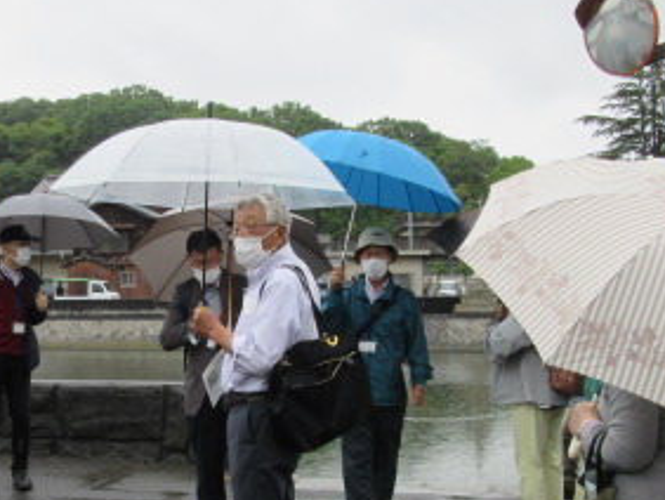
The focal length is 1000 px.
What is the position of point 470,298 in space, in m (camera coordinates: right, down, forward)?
(6.60, 2.41, 49.18)

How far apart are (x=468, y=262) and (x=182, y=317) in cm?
345

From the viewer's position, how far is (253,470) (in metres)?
3.84

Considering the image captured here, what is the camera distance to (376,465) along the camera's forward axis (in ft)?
20.5

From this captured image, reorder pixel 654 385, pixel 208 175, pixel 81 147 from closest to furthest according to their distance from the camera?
pixel 654 385
pixel 208 175
pixel 81 147

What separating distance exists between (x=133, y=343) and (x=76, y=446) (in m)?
22.7

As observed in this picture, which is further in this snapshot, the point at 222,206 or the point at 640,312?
the point at 222,206

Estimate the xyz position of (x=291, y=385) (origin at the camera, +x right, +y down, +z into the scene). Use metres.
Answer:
(-0.16, 0.52, 3.81)

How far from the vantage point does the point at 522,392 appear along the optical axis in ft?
20.4

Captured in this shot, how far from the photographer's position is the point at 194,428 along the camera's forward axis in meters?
5.81

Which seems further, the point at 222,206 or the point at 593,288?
the point at 222,206

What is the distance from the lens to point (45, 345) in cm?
3081

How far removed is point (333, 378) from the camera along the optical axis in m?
3.87

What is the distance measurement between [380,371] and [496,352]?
758 mm

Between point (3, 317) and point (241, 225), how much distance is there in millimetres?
3910

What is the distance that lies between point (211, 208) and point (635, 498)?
3.71m

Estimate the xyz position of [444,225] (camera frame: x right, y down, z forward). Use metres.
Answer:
(0.67, -0.14, 6.22)

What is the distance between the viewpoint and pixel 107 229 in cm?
865

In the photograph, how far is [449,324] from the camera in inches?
1133

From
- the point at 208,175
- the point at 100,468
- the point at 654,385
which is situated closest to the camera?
the point at 654,385

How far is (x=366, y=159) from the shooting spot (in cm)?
643

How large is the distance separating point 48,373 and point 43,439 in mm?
12829

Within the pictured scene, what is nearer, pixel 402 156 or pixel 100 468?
pixel 402 156
